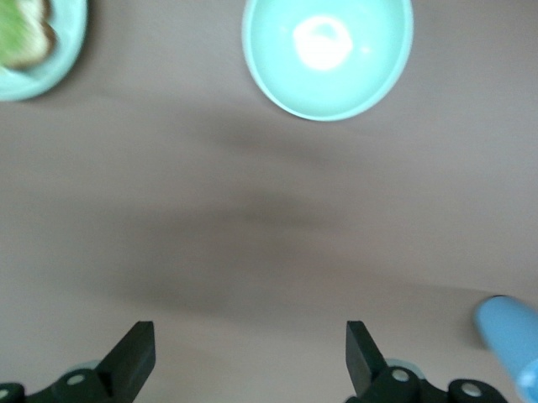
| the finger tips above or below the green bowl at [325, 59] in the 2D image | below |
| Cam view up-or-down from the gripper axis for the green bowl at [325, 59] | up |
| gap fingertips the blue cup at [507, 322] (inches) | 13.9 |
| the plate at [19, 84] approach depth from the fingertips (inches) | 6.8 |
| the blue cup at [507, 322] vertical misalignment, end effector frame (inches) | down by 3.5 |
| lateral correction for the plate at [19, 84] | left |
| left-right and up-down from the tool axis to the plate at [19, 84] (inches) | left by 9.5 and up by 6.6 |
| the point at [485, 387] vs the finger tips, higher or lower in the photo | lower |
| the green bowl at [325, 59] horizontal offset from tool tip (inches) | right by 2.4 |
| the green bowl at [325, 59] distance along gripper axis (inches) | 6.5 |
